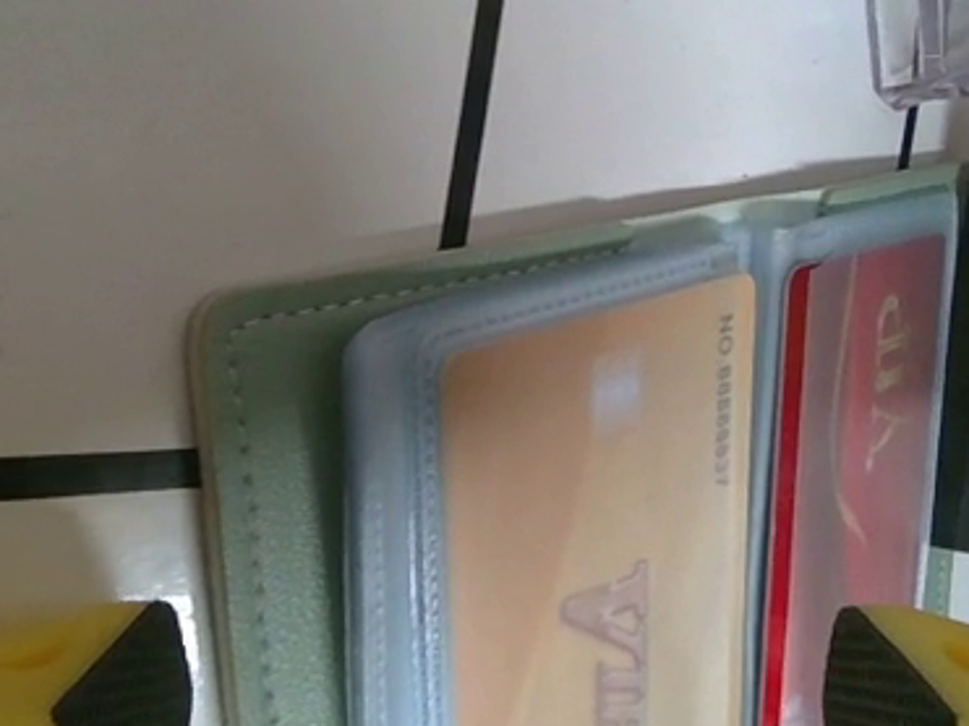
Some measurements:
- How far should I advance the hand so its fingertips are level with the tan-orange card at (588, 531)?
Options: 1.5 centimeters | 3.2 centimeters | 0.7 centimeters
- 3.2 centimeters
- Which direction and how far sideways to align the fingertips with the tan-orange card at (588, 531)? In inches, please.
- Right 0.4 inches.
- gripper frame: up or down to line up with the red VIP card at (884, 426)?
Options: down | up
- down
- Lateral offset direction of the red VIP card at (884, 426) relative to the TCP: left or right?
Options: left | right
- right
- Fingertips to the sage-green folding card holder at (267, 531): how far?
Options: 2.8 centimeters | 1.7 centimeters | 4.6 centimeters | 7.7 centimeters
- 2.8 centimeters
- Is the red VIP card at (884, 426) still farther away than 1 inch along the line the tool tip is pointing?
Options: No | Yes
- Yes
